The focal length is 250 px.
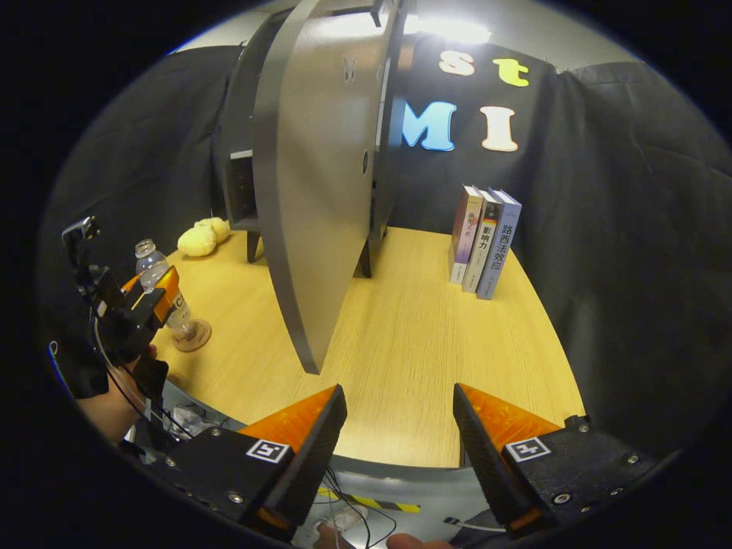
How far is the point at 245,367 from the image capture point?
34.0 cm

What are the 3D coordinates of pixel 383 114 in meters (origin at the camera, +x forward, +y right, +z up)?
(0.350, 0.020, 0.327)

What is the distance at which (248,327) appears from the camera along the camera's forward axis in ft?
1.364

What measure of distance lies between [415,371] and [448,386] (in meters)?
0.059

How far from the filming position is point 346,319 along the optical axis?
0.447 m

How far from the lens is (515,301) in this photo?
47.9cm

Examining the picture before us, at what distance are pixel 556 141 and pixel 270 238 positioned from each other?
3.573ft

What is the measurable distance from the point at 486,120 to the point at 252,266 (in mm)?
1045

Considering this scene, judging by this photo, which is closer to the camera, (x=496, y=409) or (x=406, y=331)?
(x=496, y=409)

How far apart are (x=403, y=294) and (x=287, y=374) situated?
296mm

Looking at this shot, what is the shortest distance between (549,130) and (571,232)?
0.523 m

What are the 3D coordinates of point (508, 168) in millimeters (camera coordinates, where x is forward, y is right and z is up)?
(769, 556, 494)

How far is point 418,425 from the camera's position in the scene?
0.872 feet

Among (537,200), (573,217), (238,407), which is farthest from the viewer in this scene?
(537,200)

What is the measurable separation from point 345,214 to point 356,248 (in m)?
0.102

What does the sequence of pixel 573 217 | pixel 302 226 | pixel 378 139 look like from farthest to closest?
pixel 573 217, pixel 378 139, pixel 302 226

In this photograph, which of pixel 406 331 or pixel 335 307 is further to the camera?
pixel 406 331

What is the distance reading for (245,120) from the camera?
381mm

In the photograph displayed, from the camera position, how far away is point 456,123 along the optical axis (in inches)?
29.84

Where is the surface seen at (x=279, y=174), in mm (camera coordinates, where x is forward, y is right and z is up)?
(121, -50, 63)

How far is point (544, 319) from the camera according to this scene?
42.1cm

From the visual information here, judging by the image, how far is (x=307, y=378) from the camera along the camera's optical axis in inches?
13.12

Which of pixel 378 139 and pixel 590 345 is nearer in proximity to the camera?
pixel 378 139
